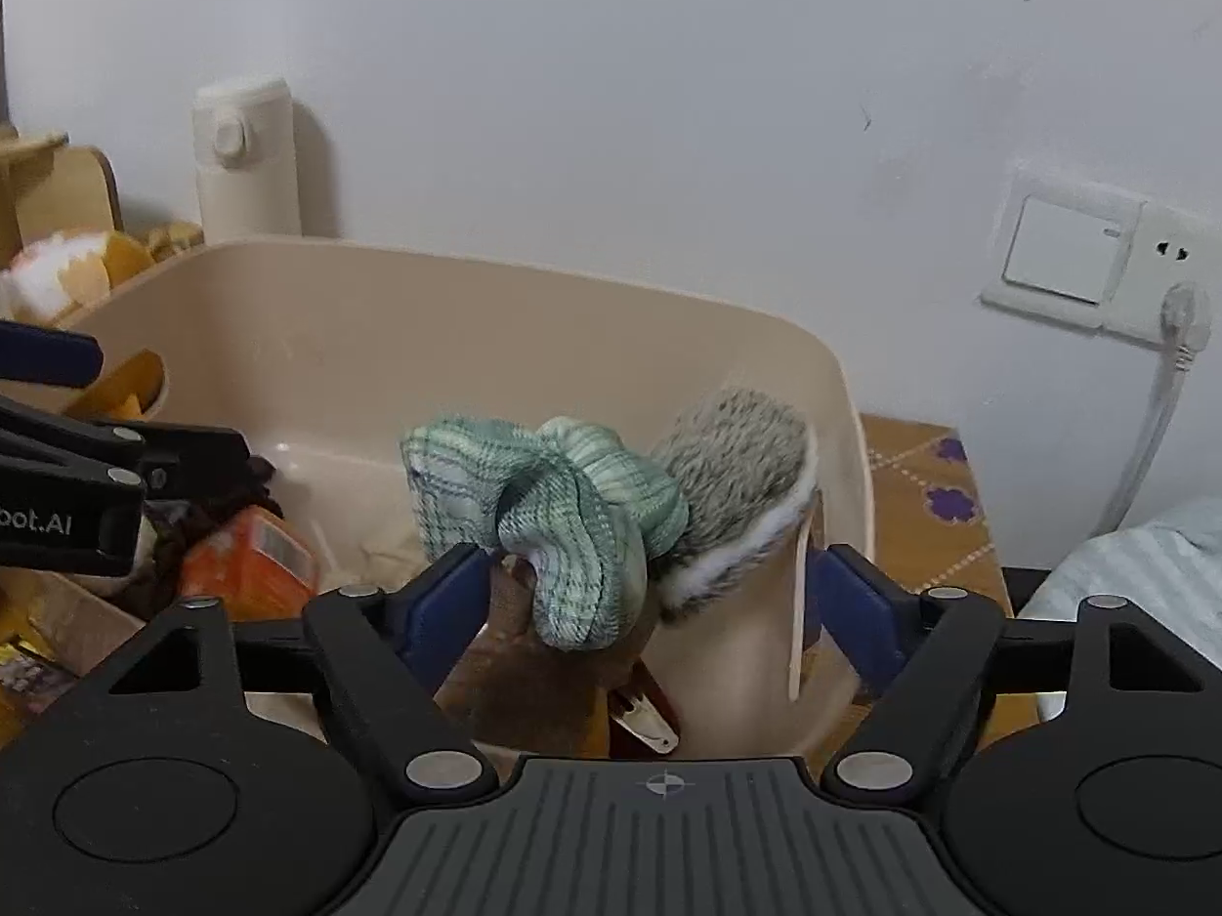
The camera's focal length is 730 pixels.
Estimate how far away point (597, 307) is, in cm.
29.4
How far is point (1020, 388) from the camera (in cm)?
43.0
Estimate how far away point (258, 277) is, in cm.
30.6
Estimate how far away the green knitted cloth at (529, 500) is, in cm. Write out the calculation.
Actual size ≈ 6.5 cm
Endpoints: (425, 425), (645, 585)
Size in the image = √((645 − 425)² + (585 − 425)²) = 272 px
Distance from the camera = focal length × actual size / size in the image = 730 × 6.5 / 272 = 17.4 cm
